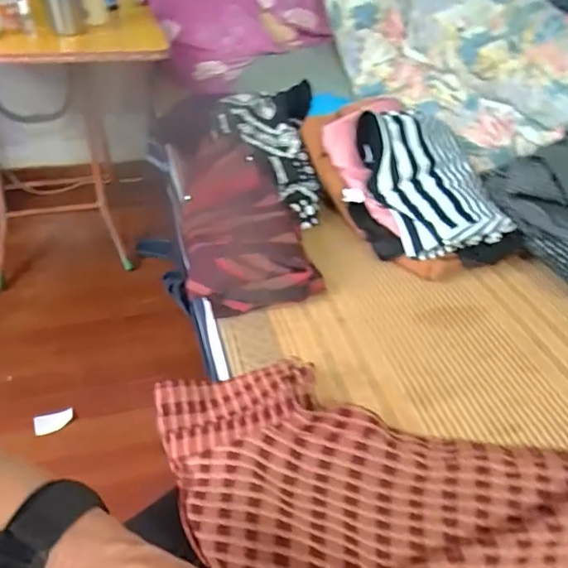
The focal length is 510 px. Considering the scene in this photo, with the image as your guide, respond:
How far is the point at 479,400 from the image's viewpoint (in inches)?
20.20

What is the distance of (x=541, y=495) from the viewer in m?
0.422

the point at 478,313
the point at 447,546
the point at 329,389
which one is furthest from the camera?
the point at 478,313

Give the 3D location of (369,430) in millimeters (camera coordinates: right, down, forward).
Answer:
(75, 128, 442)

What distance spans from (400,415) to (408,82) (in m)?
0.742

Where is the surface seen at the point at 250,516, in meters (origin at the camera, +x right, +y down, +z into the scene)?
(-0.026, 0.178, 0.387)

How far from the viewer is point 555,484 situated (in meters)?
0.427

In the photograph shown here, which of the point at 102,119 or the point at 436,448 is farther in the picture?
the point at 102,119

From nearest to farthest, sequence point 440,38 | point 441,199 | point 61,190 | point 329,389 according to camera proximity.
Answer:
1. point 329,389
2. point 441,199
3. point 440,38
4. point 61,190

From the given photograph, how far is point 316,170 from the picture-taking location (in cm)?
76.5

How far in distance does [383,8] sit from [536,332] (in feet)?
2.322

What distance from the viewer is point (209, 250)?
61.2cm

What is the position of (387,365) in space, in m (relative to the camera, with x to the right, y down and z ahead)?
(0.113, 0.088, 0.548)

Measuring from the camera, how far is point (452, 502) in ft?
1.367

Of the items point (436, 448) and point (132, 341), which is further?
point (132, 341)

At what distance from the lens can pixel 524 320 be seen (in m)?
0.602

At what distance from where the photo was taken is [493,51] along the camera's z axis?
910 mm

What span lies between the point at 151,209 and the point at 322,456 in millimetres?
1226

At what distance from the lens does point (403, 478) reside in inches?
16.53

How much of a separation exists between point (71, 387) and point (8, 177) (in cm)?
72.1

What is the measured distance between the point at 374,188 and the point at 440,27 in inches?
19.62

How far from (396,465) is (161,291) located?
0.915m

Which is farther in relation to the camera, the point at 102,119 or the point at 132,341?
the point at 102,119
